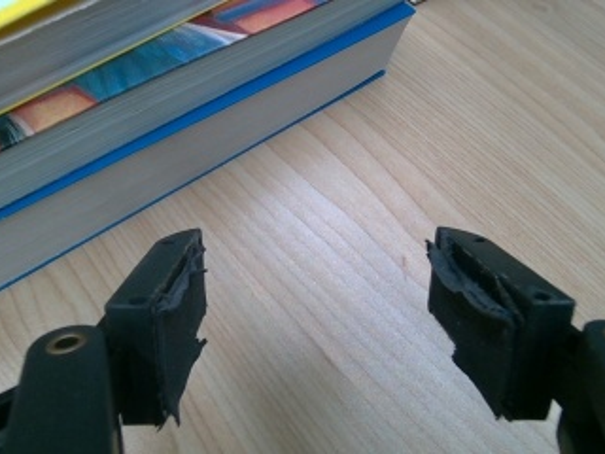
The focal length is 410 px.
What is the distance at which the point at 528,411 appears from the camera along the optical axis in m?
0.074

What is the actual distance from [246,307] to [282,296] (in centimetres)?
1.3

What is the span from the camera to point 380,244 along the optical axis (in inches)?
6.25

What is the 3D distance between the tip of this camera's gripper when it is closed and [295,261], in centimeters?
3.8

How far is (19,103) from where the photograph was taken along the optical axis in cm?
9.9

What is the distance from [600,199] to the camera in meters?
0.189

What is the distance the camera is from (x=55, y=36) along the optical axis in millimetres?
94

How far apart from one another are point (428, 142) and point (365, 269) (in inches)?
2.81

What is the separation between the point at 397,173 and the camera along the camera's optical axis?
0.176m

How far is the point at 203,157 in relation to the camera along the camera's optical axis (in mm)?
150

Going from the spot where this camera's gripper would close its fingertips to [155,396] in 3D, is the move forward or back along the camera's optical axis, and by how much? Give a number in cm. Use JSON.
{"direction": "back", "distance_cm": 4.4}

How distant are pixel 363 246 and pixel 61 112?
0.108m

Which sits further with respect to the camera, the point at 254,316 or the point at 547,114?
the point at 547,114

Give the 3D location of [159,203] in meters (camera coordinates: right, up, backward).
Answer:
(-0.053, 0.009, -0.151)

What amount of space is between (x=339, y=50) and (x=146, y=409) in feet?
0.446

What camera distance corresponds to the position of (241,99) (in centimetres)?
13.6

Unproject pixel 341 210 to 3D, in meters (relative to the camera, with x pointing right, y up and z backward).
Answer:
(0.015, 0.006, -0.163)

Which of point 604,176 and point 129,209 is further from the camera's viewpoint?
point 604,176

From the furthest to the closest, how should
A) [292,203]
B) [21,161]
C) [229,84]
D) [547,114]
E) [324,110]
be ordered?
[547,114] → [324,110] → [292,203] → [229,84] → [21,161]

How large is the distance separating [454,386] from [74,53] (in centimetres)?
15.0

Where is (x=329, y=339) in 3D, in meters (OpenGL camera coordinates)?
(0.009, -0.038, -0.139)

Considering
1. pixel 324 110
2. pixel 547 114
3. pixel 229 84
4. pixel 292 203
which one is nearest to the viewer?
pixel 229 84

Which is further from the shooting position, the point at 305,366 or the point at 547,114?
the point at 547,114

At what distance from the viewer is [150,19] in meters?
0.111

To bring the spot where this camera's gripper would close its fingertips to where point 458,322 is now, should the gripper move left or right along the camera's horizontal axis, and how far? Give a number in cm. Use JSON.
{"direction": "right", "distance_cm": 2.8}

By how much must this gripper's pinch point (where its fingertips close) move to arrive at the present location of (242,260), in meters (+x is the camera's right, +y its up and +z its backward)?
(-0.025, -0.005, -0.034)

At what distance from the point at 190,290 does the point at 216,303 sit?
0.054 metres
